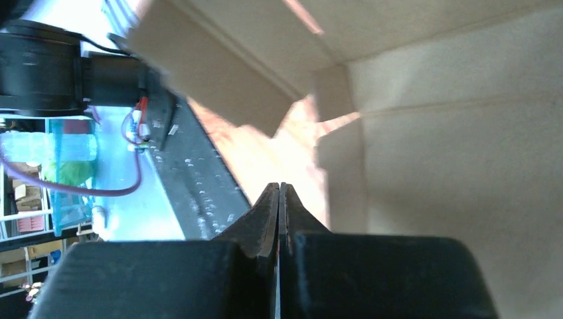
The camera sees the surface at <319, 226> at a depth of 9.0 cm.
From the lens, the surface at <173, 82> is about 11.2 cm away.
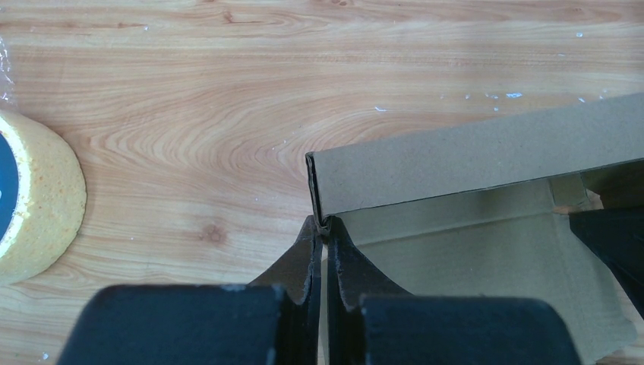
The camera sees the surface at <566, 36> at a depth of 19.5 cm.
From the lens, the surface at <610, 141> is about 10.4 cm away.
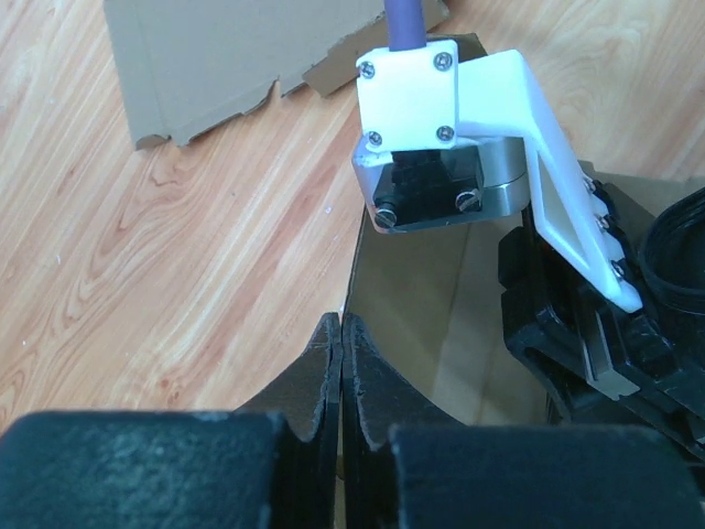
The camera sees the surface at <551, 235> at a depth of 10.9 cm.
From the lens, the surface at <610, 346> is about 10.7 cm away.
